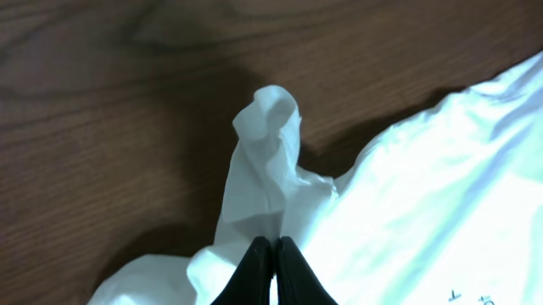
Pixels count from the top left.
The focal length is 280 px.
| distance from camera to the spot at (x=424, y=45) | 0.275 m |
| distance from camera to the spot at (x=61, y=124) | 0.220 m |
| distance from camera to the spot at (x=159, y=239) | 0.225 m |
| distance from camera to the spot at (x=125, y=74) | 0.230 m |
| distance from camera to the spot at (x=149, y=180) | 0.227 m |
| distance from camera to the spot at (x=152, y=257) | 0.219 m |
